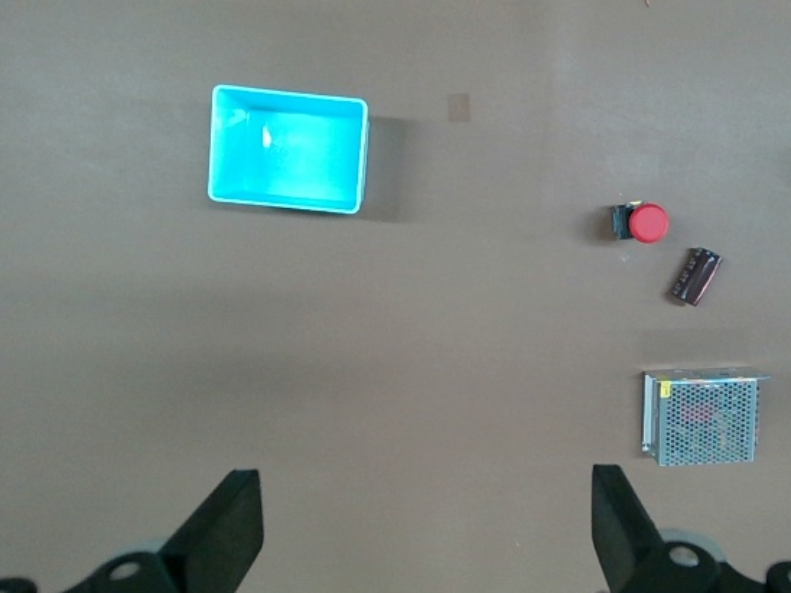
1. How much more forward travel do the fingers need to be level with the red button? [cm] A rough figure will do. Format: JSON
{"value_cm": 39}
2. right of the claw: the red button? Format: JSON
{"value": true}
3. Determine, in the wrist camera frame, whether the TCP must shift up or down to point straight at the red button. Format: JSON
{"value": "up"}
